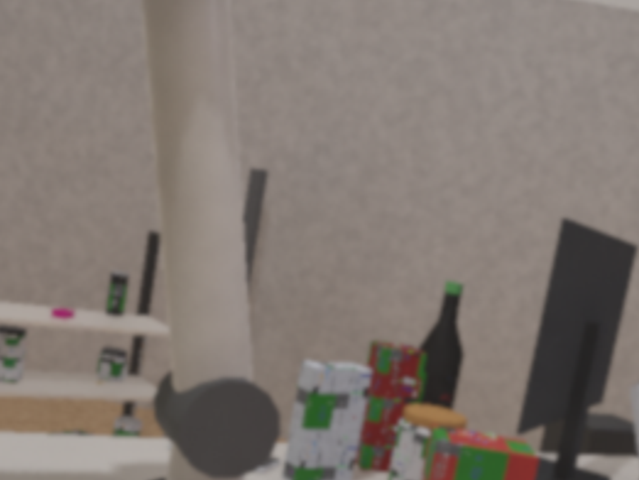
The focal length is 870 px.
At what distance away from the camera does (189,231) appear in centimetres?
90.6

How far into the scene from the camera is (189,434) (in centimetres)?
89.9

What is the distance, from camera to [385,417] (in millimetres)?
1292

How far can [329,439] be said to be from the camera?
1184mm

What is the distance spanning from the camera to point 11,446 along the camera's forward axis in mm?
1160

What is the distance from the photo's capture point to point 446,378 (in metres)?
1.385
